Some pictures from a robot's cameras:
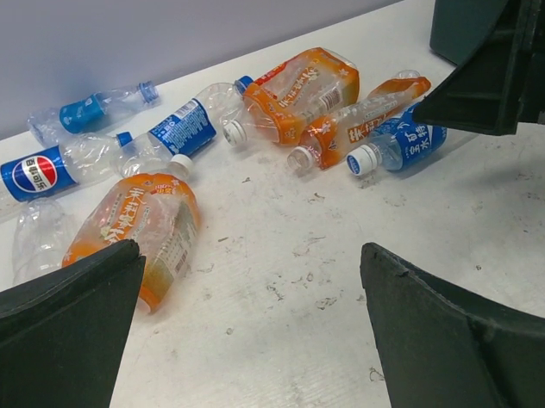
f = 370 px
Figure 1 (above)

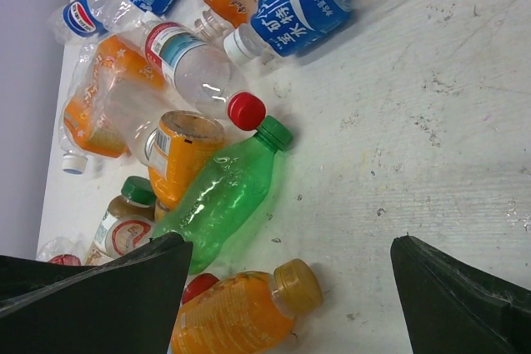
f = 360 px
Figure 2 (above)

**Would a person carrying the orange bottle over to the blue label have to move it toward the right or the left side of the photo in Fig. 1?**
left

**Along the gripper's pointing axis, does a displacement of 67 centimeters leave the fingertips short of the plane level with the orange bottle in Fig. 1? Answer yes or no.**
no

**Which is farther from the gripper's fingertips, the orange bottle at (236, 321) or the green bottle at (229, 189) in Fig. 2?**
green bottle

